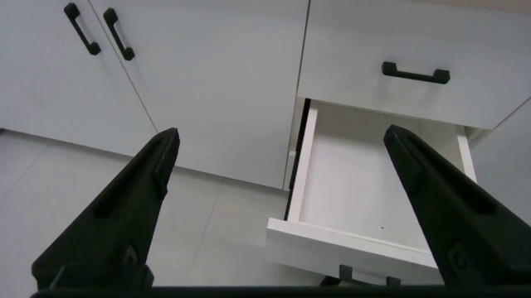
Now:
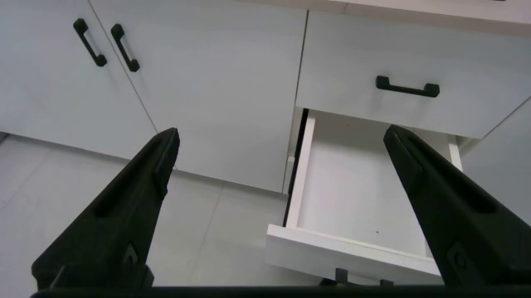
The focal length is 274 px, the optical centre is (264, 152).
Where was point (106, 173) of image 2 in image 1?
[103, 169]
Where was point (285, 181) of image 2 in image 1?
[286, 177]
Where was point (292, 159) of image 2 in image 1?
[293, 153]
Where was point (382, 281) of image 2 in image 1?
[388, 279]
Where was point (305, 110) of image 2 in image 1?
[307, 100]
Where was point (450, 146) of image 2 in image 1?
[459, 137]
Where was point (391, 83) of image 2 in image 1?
[398, 69]
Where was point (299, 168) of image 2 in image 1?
[301, 163]
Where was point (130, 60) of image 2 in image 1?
[125, 48]
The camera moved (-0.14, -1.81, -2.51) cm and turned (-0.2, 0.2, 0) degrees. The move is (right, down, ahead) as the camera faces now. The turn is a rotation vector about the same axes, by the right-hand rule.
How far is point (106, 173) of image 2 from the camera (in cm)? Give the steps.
Match in image 1: (103, 169)
Lens distortion: small
Corrected for the turn = (103, 169) rotated by (0.2, -0.2, 0) degrees = (102, 168)
Disparity in y = 168 - 173 = -5 px, too small to triangulate
Depth by eye: about 107.5 cm
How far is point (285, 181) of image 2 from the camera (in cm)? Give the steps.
Match in image 1: (286, 177)
Lens distortion: small
Corrected for the turn = (286, 177) rotated by (0.2, -0.2, 0) degrees = (285, 176)
Disparity in y = 176 - 181 = -5 px, too small to triangulate
Depth by eye: about 85.8 cm
